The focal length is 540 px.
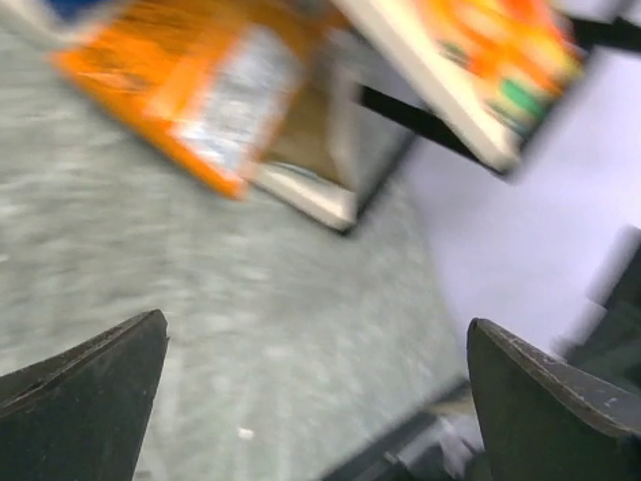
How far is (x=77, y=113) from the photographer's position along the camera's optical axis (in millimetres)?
438

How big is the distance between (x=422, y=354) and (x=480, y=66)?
15.61 inches

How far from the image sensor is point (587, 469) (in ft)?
0.25

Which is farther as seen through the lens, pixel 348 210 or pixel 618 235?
pixel 618 235

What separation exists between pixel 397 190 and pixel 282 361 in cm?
36.0

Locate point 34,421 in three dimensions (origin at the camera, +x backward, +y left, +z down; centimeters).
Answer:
(-8.6, 4.6, 2.9)

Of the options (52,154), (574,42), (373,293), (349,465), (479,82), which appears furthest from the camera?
(373,293)

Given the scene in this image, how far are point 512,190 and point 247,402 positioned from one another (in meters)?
0.50

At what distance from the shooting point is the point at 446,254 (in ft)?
2.76

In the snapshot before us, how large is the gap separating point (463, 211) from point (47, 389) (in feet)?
2.56

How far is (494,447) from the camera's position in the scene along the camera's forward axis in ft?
0.39

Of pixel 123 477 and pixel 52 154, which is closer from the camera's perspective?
pixel 123 477

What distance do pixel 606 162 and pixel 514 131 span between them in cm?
26.4

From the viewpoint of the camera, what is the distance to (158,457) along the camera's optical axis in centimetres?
40.4

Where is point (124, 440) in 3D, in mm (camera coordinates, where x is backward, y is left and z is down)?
(-122, 45, 46)

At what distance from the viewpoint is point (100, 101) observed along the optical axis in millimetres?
458

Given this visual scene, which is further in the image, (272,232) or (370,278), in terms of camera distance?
(370,278)

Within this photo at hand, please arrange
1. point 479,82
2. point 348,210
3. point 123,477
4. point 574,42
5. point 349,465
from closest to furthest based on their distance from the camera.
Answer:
point 123,477 → point 479,82 → point 574,42 → point 349,465 → point 348,210

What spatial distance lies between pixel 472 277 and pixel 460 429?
23.1 centimetres

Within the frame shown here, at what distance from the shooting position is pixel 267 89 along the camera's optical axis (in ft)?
1.65

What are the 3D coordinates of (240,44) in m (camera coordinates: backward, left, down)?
(-0.490, 0.072, -0.177)

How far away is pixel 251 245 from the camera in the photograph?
0.54 m

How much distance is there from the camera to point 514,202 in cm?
76.9
